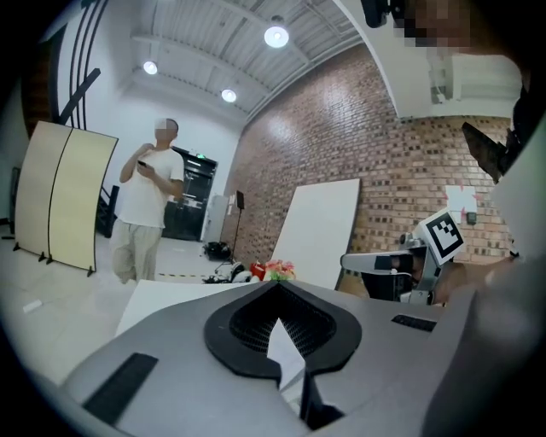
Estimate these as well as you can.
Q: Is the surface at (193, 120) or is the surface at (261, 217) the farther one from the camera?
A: The surface at (193, 120)
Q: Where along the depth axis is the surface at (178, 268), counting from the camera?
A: 205 cm
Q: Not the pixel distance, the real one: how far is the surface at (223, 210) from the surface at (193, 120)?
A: 385 cm
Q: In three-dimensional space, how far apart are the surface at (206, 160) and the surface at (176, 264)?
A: 396 cm
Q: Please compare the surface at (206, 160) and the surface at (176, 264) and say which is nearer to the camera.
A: The surface at (176, 264)
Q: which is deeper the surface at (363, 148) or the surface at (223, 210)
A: The surface at (223, 210)
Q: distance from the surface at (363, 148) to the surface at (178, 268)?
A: 349 cm
